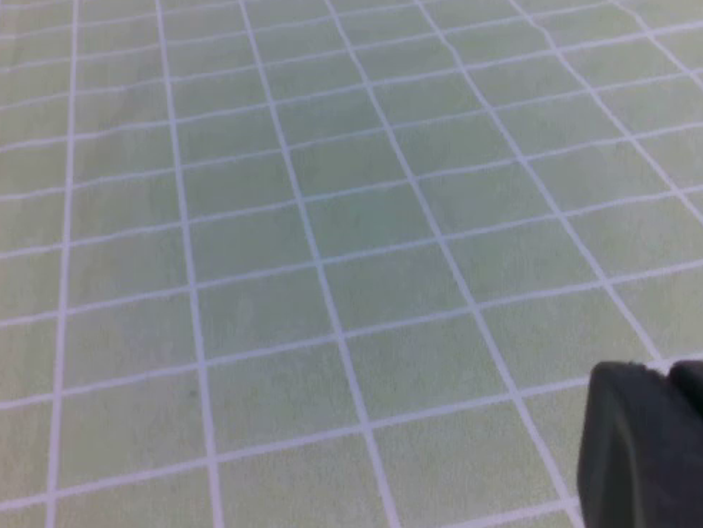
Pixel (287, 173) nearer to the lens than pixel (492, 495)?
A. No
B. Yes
A.
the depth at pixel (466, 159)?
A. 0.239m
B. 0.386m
B.
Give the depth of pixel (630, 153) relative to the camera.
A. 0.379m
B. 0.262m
A.
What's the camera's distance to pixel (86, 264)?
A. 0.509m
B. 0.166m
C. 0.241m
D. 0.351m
D.
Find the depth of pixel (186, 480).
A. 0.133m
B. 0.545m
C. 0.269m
C.
